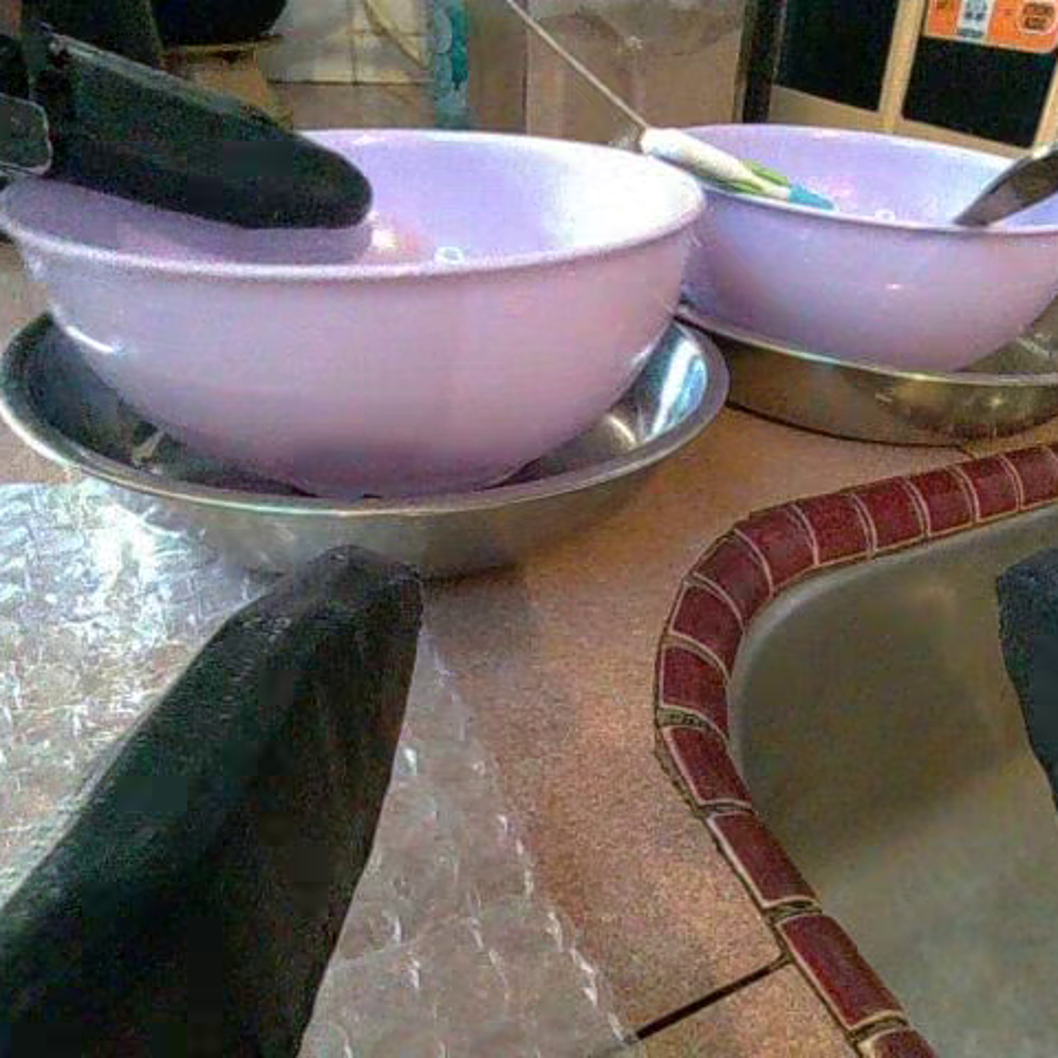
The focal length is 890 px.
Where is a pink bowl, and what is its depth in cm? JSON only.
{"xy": [452, 336], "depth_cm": 15.1}
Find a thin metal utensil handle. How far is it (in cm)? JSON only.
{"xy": [560, 54], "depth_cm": 37.3}
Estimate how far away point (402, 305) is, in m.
0.144
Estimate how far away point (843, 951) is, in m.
0.127
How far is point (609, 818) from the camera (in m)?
0.142
